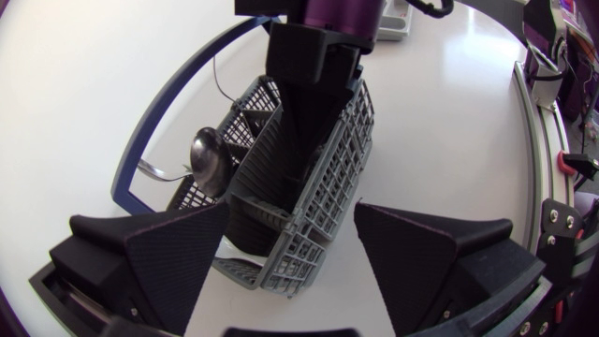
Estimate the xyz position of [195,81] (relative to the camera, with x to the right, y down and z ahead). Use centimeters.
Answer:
(-34.6, -25.7, 68.4)

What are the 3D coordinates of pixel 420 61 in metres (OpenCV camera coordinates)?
(0.258, -0.181, 0.336)

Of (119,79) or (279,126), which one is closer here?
(279,126)

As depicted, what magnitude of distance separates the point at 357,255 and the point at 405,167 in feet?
0.41

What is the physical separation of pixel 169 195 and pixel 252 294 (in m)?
0.31

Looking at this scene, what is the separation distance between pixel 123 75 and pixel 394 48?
75.5 centimetres

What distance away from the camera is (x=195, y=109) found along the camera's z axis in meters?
0.61

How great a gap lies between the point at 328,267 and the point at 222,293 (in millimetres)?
158

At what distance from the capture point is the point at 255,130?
26.8cm

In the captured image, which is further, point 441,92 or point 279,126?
point 441,92

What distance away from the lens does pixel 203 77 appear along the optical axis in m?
0.70

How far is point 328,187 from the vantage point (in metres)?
0.18

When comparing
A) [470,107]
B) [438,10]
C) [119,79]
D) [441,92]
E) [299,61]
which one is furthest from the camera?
[119,79]

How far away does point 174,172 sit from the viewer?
461 mm

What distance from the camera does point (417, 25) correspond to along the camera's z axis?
0.41 m

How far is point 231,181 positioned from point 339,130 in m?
0.11

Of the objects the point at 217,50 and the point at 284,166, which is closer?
the point at 217,50

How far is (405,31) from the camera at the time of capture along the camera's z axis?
358mm

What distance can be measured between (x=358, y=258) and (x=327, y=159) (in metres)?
0.13

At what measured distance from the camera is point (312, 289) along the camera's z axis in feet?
0.68

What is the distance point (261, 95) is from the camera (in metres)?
0.28

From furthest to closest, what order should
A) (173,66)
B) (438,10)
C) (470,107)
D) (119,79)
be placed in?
(173,66) > (119,79) > (470,107) > (438,10)

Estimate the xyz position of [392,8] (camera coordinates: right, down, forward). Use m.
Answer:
(0.305, -0.430, 0.473)
